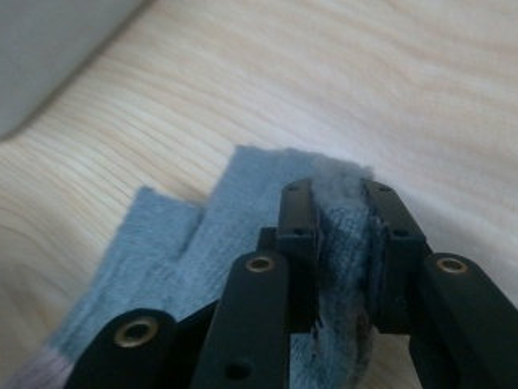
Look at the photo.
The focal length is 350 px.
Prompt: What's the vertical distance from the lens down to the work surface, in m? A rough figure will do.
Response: 0.14

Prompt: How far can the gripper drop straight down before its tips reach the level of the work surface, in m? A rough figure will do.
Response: 0.03

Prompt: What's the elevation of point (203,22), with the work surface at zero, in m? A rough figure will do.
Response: 0.00

